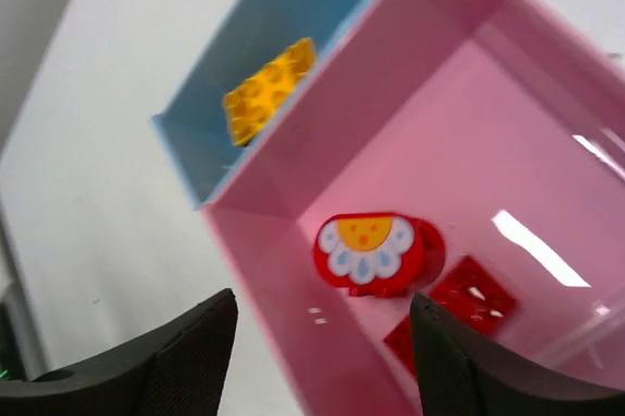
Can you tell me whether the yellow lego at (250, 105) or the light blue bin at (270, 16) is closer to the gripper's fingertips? the yellow lego
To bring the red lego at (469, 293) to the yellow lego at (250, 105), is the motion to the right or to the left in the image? left
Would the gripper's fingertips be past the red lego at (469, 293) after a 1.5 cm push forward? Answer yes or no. no
